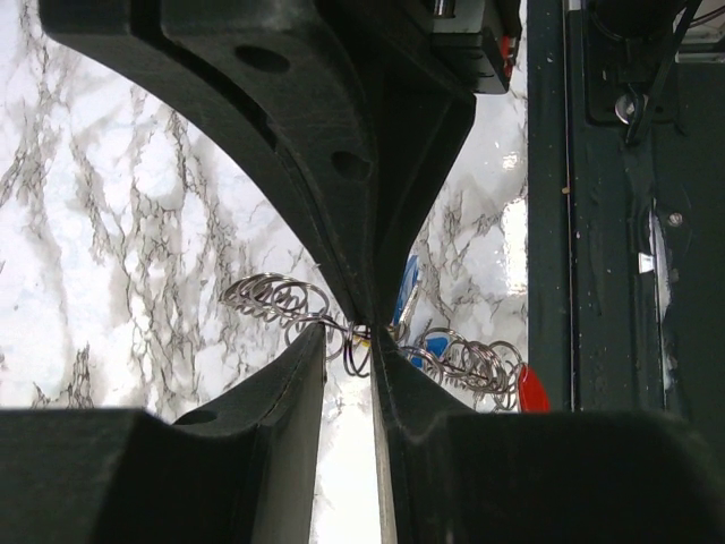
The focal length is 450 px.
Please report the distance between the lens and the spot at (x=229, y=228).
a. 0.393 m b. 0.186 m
a.
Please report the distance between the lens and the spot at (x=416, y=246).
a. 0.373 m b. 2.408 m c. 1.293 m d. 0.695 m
a.
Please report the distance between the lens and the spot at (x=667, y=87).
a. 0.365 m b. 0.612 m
a.
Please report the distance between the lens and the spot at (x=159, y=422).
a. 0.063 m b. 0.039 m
b.
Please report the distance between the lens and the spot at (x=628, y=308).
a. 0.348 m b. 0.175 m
a.
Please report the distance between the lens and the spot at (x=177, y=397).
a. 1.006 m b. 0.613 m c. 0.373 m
c.
